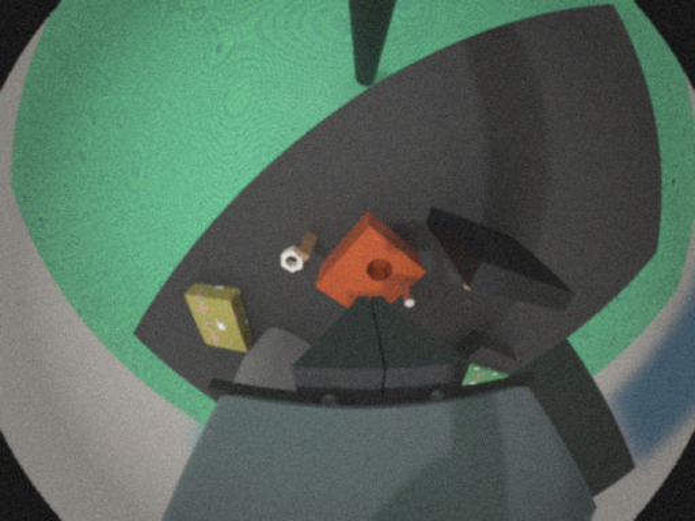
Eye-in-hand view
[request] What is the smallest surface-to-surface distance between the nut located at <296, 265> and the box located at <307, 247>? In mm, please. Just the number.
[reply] 20
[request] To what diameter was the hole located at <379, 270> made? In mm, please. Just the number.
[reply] 27
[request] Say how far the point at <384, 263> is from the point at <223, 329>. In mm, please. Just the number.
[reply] 264
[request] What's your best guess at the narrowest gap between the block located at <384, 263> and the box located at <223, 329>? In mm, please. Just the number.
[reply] 134
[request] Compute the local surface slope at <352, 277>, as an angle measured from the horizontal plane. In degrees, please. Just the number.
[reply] 0
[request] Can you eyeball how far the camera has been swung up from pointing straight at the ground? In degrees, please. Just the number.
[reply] 29
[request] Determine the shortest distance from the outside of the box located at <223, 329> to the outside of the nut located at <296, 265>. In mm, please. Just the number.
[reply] 93
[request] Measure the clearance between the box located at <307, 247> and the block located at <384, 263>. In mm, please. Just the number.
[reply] 25
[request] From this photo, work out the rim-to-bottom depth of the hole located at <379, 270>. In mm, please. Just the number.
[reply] 28
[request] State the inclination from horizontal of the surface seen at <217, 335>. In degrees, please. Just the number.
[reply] 0
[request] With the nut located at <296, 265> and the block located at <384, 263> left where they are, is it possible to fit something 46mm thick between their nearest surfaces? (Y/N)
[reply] N
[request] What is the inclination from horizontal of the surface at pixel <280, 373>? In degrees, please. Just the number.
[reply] 90
